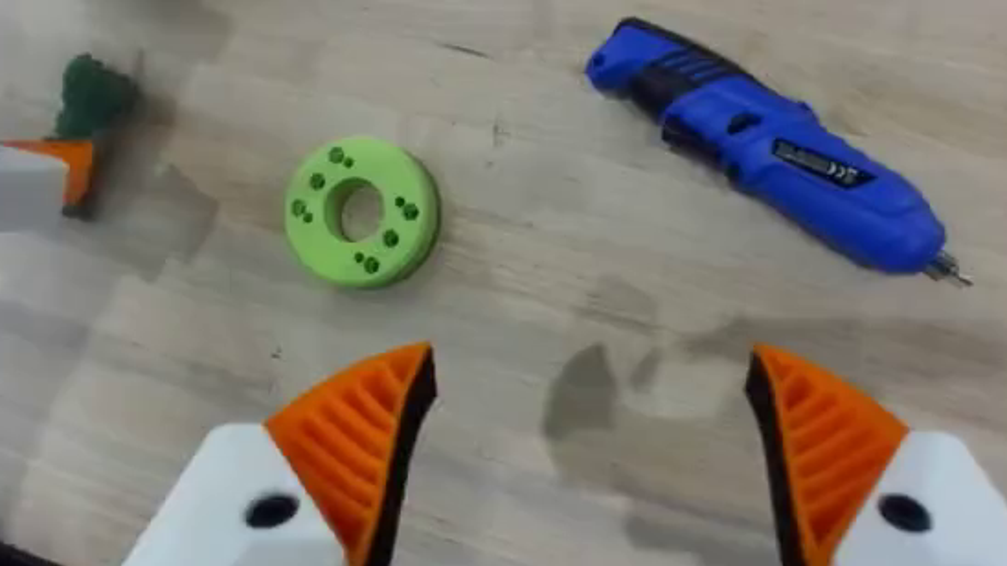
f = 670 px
the screwdriver @ (765, 142) width: 0.049 metres
the screwdriver @ (765, 142) length: 0.217 metres
far object the green disc @ (359, 210) vs the screwdriver @ (765, 142): The green disc
